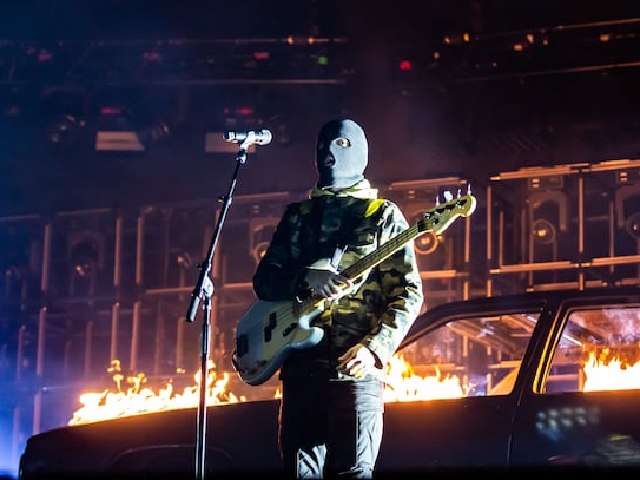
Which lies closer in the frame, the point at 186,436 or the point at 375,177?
the point at 186,436

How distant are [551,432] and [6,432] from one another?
32.3 ft

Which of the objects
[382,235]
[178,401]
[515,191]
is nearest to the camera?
[382,235]

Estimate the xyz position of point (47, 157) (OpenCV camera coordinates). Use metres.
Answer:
(-3.66, -1.11, 15.09)

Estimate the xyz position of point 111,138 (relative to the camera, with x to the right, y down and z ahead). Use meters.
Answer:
(-2.42, -1.18, 13.01)

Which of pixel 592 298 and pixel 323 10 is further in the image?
pixel 323 10

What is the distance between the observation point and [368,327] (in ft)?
14.9

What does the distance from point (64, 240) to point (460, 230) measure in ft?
17.0

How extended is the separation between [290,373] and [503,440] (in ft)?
3.02

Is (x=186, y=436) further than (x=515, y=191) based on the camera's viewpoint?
No

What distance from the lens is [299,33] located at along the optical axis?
41.6 feet

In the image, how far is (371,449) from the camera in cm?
441

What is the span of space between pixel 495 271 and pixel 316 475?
7.38 metres

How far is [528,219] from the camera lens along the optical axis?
11.9 metres

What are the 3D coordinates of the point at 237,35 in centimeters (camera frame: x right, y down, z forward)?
(-99, -245, 1346)

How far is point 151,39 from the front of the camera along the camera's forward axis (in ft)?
40.3

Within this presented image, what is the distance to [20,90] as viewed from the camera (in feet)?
41.3

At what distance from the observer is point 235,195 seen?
13.2m

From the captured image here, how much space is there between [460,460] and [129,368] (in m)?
8.71

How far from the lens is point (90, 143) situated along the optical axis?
13524 mm

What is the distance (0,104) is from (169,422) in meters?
8.66

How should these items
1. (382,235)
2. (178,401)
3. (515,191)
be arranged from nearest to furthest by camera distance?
(382,235) < (178,401) < (515,191)

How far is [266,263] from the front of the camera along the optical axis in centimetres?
481
